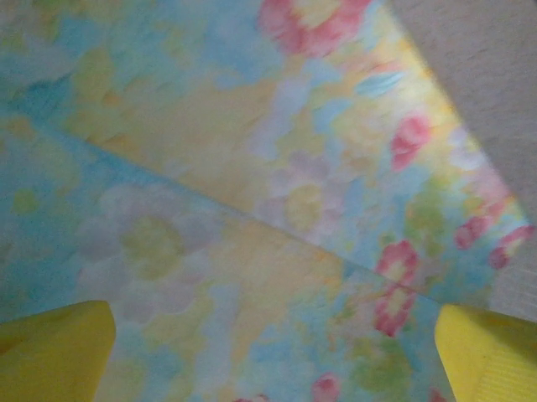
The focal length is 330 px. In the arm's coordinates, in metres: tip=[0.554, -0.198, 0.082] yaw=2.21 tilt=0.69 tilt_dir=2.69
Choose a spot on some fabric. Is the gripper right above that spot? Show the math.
Fabric: pixel (320, 201)
Going straight down, the gripper lands at: (188, 258)
Error right in the picture ≈ 0.077 m
Error up in the picture ≈ 0.018 m
Picture right, in the arm's axes = (cos(yaw), sin(yaw)) = (cos(2.21), sin(2.21)) = (-0.597, 0.803)
Picture up, in the arm's axes = (-sin(yaw), cos(yaw)) = (-0.803, -0.597)
Move = error right · picture right + error up · picture up = 0.077 · (-0.597, 0.803) + 0.018 · (-0.803, -0.597) = (-0.060, 0.051) m
Target = tip + move = (0.554, -0.198) + (-0.060, 0.051) = (0.494, -0.147) m
Distance to move = √((-0.060)² + 0.051²) = 0.079 m
Lined up (within 0.02 m)? 0.079 ≥ 0.02, so no
